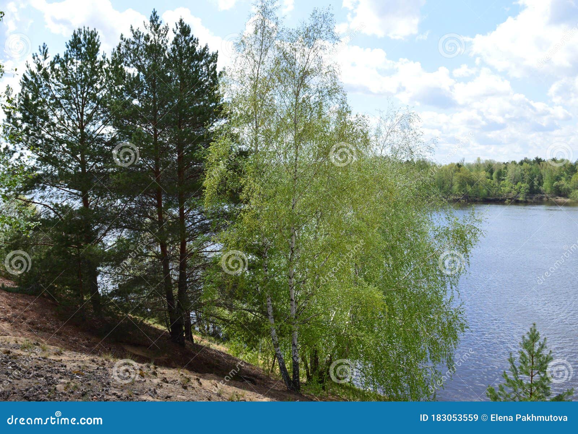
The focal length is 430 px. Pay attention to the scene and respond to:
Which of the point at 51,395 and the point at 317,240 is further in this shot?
the point at 317,240

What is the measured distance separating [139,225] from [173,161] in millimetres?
2446

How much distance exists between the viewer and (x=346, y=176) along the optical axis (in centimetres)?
1210

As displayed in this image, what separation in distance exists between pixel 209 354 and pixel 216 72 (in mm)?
10257

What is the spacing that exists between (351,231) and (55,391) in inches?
308

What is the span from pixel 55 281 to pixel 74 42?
813 centimetres

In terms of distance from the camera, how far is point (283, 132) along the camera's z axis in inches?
479

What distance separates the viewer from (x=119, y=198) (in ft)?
46.4

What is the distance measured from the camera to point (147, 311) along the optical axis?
14.3m

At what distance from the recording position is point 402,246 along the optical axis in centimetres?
1496

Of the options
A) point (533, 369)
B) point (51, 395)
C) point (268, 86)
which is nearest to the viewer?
point (51, 395)

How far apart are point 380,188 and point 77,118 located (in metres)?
10.8

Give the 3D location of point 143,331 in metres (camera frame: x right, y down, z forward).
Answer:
(-5.00, 3.93, 14.87)

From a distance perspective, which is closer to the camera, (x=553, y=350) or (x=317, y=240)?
(x=317, y=240)

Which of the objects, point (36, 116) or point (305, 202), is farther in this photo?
point (36, 116)

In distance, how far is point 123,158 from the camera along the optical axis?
46.9 ft

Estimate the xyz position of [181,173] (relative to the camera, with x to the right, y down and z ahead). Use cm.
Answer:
(-379, -151, 1517)

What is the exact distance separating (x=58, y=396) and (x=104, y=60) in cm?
1218

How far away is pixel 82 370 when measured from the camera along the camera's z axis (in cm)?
849

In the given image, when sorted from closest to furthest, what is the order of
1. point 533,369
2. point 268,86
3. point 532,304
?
1. point 533,369
2. point 268,86
3. point 532,304

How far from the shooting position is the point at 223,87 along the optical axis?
1280 centimetres

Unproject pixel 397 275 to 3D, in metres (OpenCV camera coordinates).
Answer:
(3.59, 1.94, 14.34)

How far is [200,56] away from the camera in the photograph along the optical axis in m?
15.3
